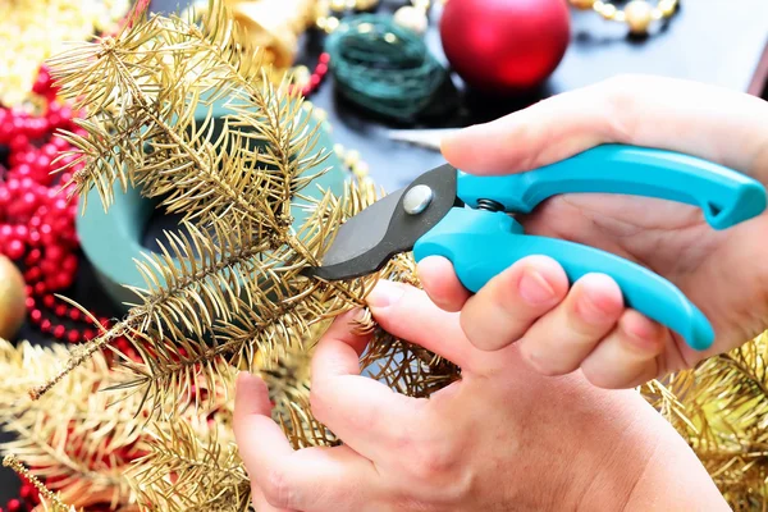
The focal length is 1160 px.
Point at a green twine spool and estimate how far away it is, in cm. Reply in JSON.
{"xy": [384, 67], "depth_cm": 78.9}
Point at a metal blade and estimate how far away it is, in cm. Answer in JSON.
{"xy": [388, 228], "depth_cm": 45.9}
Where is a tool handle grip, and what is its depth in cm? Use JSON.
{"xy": [627, 178], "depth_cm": 41.3}
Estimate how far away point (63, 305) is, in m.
0.662
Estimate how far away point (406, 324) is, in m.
0.469
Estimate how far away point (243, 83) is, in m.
0.436
